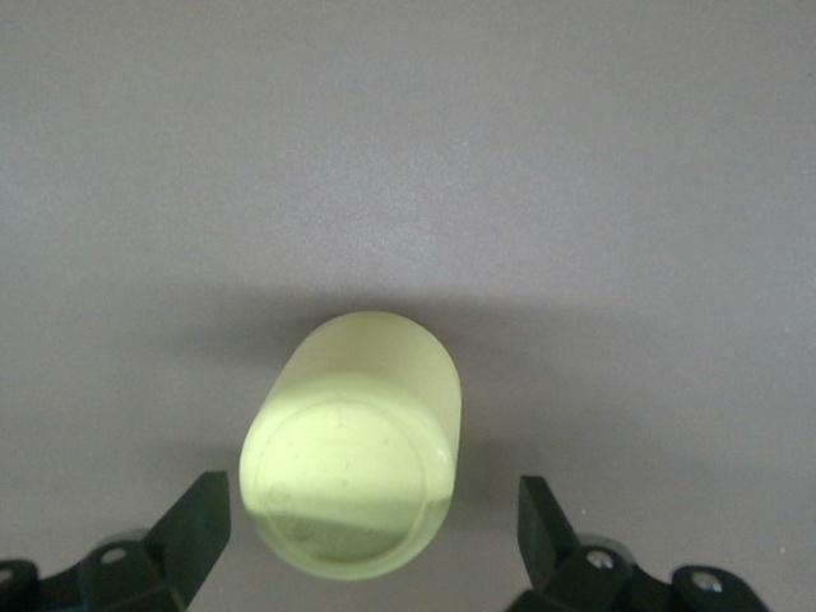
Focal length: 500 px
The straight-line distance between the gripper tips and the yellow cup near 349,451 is 5 cm.
